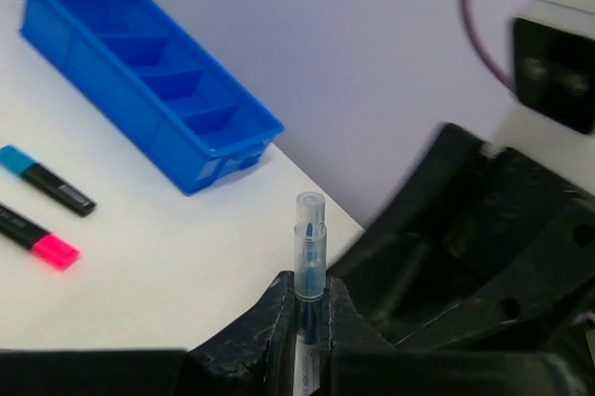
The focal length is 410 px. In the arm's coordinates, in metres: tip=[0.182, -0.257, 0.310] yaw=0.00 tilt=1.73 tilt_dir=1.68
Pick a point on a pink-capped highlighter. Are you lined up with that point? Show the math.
Pink-capped highlighter: pixel (9, 224)
Where the gripper would land if lowered vertically: below the image
Error right in the image ≈ -0.173 m
Error up in the image ≈ 0.198 m
Image right, in the arm's axes = (cos(yaw), sin(yaw)) = (cos(0.00), sin(0.00)) = (1.000, 0.000)
Image up, in the arm's axes = (-sin(yaw), cos(yaw)) = (0.000, 1.000)
Move = error right * image right + error up * image up = -0.173 * (1.000, 0.000) + 0.198 * (0.000, 1.000) = (-0.173, 0.198) m
Target = tip + move = (0.182, -0.257) + (-0.173, 0.198) = (0.009, -0.059) m
Length of the move = sqrt((-0.173)^2 + 0.198^2) = 0.263 m
Lined up (within 0.02 m)? 0.263 >= 0.02, so no
